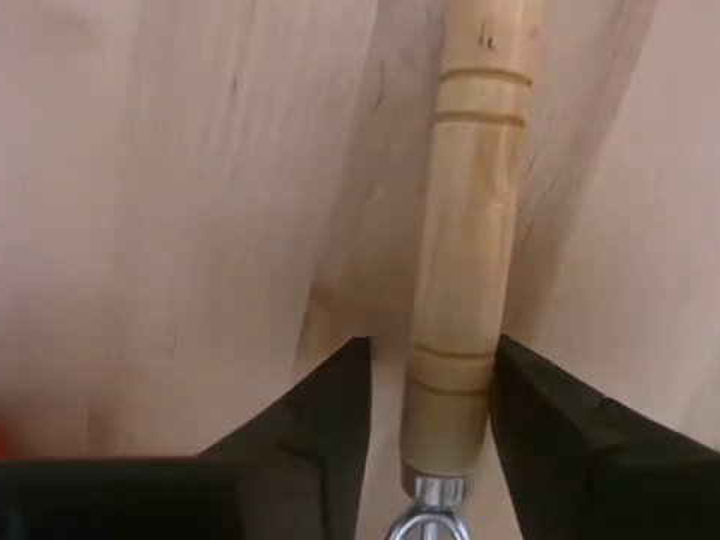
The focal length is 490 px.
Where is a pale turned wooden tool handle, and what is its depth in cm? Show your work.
Location: (474, 179)
Endpoints: (423, 231), (512, 240)
Span in pixels = √((512 − 423)² + (240 − 231)²) = 89 px
Physical span ≈ 1.6 cm
Distance from the camera = focal length × physical span / span in pixels = 490 × 1.6 / 89 = 8.8 cm
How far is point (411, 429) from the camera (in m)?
0.092
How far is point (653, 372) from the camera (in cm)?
10.9
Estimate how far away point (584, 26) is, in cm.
9.3
